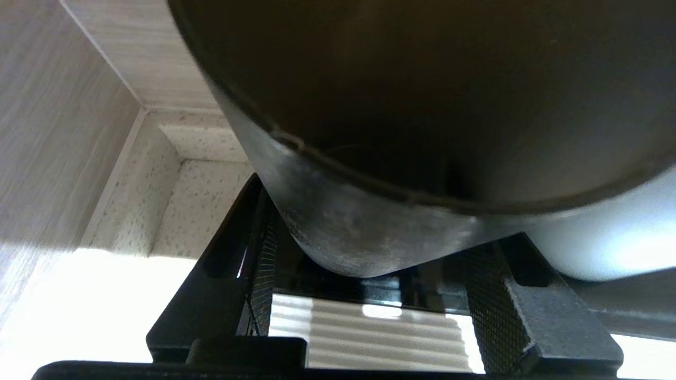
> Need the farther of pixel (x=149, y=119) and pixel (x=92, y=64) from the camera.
pixel (x=149, y=119)
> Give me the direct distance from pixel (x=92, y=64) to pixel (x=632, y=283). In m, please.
0.303 meters
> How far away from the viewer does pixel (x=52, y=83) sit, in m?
0.172 meters
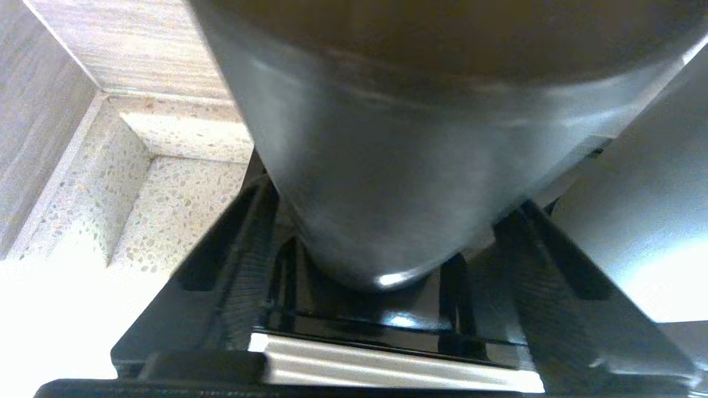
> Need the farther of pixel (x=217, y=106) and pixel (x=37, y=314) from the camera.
pixel (x=217, y=106)
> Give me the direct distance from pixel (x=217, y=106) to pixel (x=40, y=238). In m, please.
0.108 meters
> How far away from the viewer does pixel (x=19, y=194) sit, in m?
0.165 meters
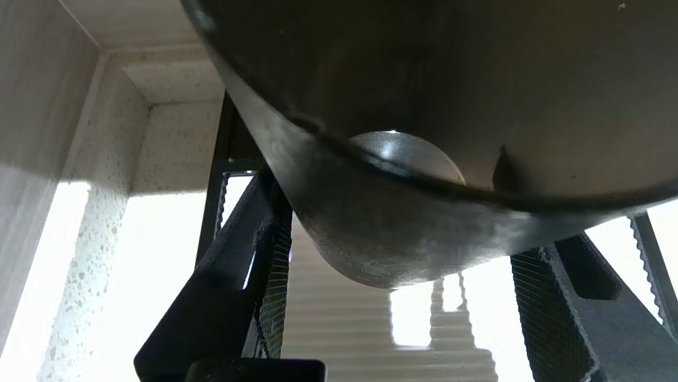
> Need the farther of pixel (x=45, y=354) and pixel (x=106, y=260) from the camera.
pixel (x=106, y=260)
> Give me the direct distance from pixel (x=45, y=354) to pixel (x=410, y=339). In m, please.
0.191 meters
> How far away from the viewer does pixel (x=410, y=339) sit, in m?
0.213 meters
